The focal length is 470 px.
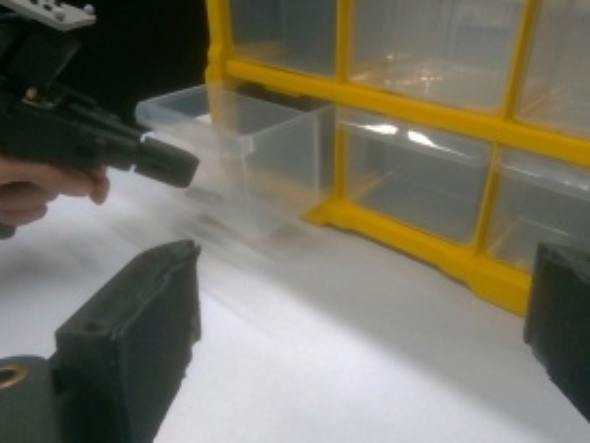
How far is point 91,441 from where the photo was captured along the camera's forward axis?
65 millimetres

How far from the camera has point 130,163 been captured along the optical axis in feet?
1.04

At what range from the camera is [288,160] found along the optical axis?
332 mm

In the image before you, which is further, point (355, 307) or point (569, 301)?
point (355, 307)

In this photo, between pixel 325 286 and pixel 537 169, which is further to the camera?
pixel 325 286

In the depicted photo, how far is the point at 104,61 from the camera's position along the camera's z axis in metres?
0.56

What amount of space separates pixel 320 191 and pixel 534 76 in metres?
0.17

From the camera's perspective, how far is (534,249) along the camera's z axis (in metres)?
0.28

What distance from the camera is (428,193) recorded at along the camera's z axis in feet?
1.07

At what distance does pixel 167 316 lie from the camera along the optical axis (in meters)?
0.08

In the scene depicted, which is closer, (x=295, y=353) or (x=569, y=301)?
(x=569, y=301)

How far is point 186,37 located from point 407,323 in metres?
0.48

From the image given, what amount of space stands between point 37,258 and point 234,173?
0.567 ft

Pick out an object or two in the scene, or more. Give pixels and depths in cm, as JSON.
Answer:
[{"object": "protruding drawer", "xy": [240, 139], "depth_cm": 29.5}]

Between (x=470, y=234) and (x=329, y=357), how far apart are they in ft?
0.42

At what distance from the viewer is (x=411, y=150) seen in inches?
12.65

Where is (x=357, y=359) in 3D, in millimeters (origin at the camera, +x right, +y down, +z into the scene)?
(37, 81, 271)

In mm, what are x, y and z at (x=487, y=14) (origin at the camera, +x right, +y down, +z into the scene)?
(106, -114, 256)
